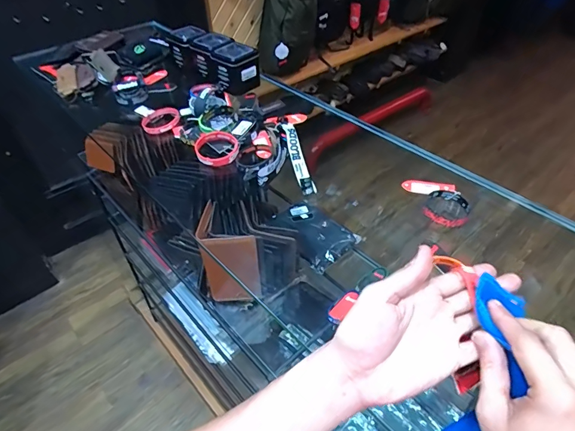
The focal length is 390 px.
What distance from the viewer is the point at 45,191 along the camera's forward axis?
5.549 feet

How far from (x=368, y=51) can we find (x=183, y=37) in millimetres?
1927

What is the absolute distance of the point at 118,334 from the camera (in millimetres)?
1674

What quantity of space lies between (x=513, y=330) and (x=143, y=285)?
149.6 cm

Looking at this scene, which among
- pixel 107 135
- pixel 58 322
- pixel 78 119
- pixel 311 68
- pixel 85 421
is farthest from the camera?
pixel 311 68

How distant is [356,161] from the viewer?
2.556m

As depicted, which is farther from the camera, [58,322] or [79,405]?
[58,322]

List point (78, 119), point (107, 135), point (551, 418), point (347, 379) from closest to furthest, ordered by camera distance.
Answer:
1. point (551, 418)
2. point (347, 379)
3. point (107, 135)
4. point (78, 119)

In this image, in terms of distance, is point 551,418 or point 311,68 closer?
point 551,418

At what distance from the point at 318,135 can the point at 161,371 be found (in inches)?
57.15

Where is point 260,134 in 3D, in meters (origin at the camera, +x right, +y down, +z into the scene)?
(-0.048, -0.145, 0.699)

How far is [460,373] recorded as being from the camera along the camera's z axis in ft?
1.169

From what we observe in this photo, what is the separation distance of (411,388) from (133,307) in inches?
66.79

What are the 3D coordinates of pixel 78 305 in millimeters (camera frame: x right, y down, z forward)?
(-979, 425, 1828)

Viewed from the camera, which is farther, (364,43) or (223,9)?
(364,43)

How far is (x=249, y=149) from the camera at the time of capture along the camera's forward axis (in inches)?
26.28

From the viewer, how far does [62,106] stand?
124.6cm

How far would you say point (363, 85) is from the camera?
261.7 centimetres

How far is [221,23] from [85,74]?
47.74 inches

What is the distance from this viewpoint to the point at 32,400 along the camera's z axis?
1505 mm

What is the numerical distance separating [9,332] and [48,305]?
0.183 meters

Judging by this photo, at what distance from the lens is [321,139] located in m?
2.316

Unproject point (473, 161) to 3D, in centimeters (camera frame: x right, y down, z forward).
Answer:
(123.2, -35.8, 258.1)
